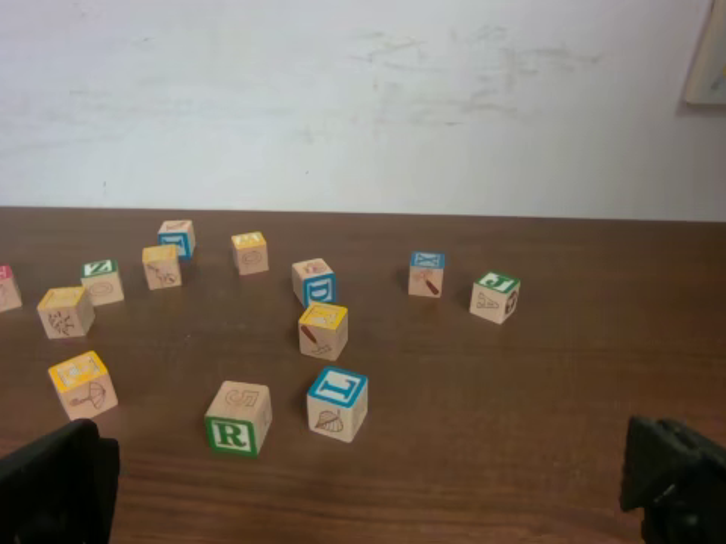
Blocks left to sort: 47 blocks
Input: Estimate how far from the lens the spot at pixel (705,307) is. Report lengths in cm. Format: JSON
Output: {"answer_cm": 45.4}
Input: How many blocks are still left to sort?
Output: There are 47 blocks left to sort.
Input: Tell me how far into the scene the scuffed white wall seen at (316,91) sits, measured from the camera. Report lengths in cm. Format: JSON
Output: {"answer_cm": 55.7}
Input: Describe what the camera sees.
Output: Wooden alphabet blocks with coloured letters and small pictures are scattered over a dark brown wooden surface in front of a pale wall, with black gripper fingers at the lower corners.
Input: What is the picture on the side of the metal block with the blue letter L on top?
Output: The block with the L is wooden, not metal, and its side shows a leaf.
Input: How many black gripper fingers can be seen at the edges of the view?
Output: Two black gripper fingers can be seen.
